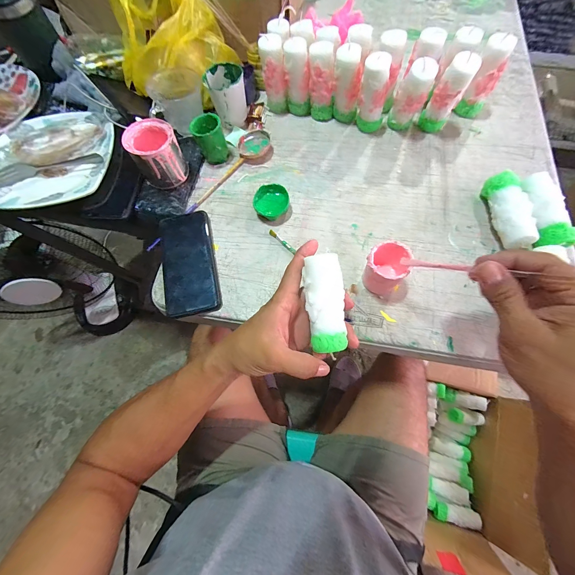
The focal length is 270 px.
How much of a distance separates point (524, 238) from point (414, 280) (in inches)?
5.74

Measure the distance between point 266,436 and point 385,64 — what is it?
673 mm

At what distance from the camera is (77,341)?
1.203 meters

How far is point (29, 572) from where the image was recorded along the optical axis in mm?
213

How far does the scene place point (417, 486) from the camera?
0.474 m

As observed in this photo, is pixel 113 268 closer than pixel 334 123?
No

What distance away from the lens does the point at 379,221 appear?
415 mm

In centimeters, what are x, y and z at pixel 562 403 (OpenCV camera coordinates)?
(20.9, 8.9, 20.5)

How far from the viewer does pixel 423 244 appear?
0.395 m

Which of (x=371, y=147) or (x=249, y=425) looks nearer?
(x=371, y=147)

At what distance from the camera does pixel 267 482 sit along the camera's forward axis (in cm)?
35.9

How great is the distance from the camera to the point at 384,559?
0.277m

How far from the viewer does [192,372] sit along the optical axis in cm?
32.4

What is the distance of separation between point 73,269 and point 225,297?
36.69 inches

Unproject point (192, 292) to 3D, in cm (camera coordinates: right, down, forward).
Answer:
(-13.5, 0.7, 38.3)

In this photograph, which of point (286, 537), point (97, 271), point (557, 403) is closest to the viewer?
point (557, 403)

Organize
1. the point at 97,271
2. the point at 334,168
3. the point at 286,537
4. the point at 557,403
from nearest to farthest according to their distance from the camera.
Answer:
the point at 557,403 → the point at 286,537 → the point at 334,168 → the point at 97,271

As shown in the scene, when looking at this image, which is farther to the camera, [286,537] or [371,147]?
[371,147]

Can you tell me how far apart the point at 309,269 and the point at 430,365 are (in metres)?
0.744

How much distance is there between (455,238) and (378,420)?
362 mm

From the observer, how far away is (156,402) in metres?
0.328

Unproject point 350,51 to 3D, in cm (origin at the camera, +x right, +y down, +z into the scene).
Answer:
(9.3, -35.1, 40.1)

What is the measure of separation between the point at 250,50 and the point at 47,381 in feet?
4.756
